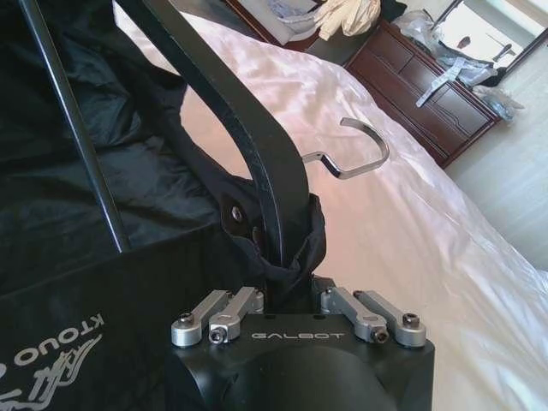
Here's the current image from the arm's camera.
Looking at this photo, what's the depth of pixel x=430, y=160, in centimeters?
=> 116.8 centimeters
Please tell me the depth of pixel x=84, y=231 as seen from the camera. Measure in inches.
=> 9.8 inches
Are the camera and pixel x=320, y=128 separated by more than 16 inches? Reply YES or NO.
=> YES
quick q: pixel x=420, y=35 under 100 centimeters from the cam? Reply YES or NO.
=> NO
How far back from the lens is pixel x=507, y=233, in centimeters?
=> 278.2 centimeters
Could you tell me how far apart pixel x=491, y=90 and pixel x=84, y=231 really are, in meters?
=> 2.819 meters
